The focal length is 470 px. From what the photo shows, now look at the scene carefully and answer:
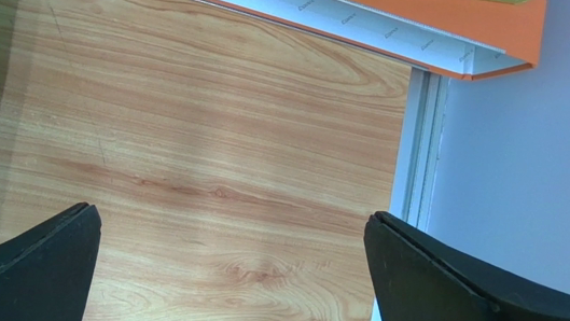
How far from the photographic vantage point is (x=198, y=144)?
0.321m

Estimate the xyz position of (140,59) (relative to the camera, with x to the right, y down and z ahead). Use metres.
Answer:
(-0.097, -0.068, 0.303)

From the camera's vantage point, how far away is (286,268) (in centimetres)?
35.1

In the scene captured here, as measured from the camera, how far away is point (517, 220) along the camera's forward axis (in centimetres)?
38.1

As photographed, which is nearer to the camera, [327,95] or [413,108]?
[327,95]

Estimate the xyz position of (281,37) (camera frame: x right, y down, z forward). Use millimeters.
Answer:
(-3, -92, 349)

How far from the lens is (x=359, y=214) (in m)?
0.379

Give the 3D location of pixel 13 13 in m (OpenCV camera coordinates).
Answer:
(-0.167, -0.091, 0.268)

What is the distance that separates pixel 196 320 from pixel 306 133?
0.159m

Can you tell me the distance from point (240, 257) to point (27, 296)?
24.6cm

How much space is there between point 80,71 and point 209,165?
0.106 m

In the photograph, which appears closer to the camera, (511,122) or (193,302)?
(193,302)

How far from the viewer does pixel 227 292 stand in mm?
330

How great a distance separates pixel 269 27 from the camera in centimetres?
34.5

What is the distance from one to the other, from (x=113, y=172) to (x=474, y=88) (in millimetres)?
327

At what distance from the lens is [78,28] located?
285 millimetres

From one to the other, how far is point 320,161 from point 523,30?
0.172 meters

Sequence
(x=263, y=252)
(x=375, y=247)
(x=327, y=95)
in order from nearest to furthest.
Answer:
(x=375, y=247) < (x=263, y=252) < (x=327, y=95)

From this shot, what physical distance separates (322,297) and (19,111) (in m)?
0.254

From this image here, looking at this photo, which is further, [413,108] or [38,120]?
[413,108]

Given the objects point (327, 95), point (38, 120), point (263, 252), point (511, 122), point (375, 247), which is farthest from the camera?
point (511, 122)

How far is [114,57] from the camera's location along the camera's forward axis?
29.5 centimetres

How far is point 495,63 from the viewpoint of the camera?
396 millimetres
